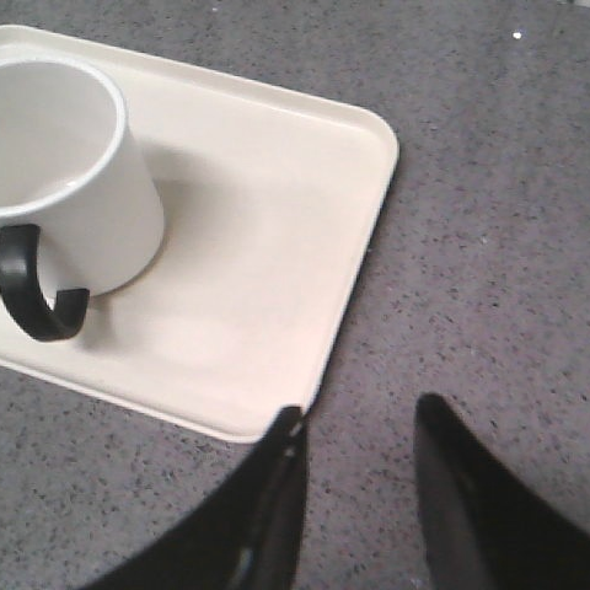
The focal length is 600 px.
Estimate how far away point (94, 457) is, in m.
0.287
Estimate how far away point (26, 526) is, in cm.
27.2
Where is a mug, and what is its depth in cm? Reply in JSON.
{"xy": [66, 209], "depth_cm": 26.0}
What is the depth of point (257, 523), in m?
0.074
